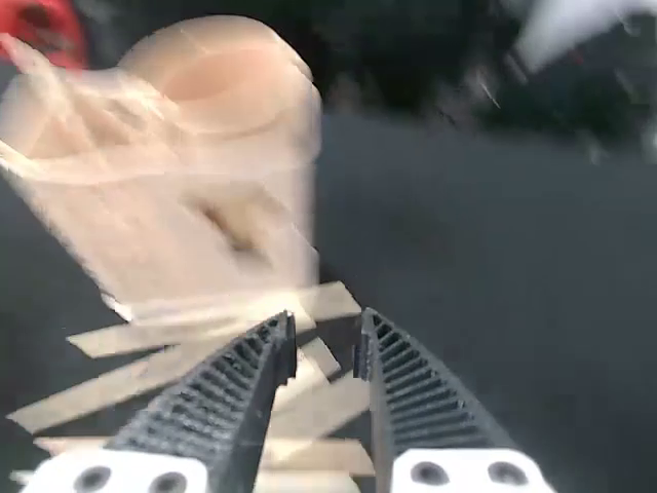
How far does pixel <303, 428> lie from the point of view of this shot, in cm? Approximately 29 centimetres.
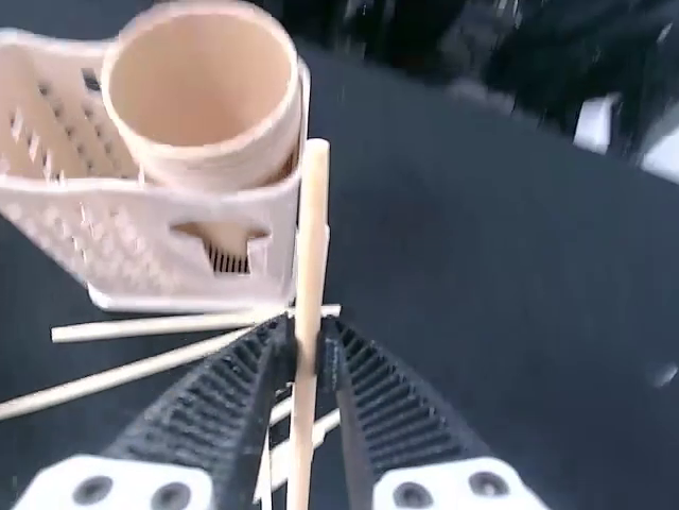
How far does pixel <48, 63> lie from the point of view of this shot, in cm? Approximately 22 centimetres.
